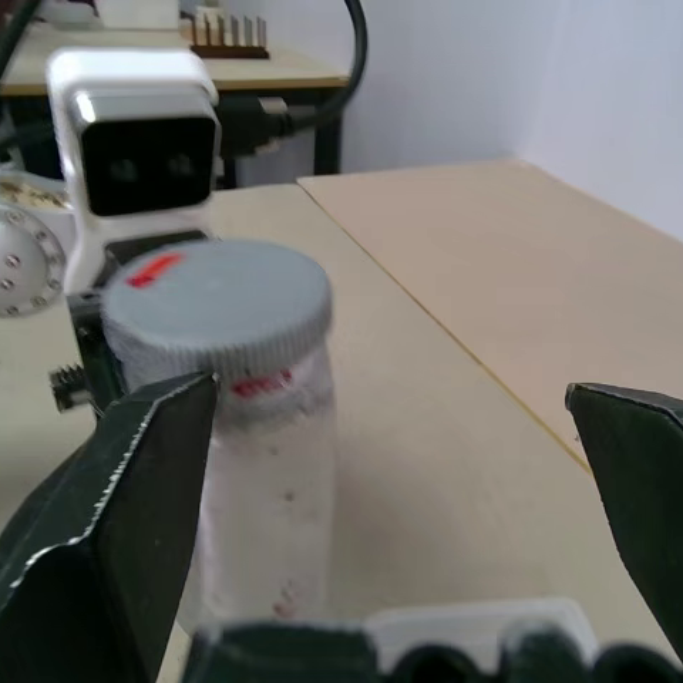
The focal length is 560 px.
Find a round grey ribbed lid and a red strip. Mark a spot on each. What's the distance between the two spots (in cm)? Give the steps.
Round grey ribbed lid: at (235, 309), depth ≈ 12.1 cm
Red strip: at (165, 262), depth ≈ 13.8 cm
Offset across the image ≈ 2.4 cm
Depth offset = 13.8 - 12.1 = 1.7 cm
Total distance = sqrt(offset across the image^2 + depth offset^2) = sqrt(2.4^2 + 1.7^2) = 2.9 cm
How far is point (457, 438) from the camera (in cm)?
37.7
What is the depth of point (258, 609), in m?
0.158
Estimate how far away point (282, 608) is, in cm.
16.3
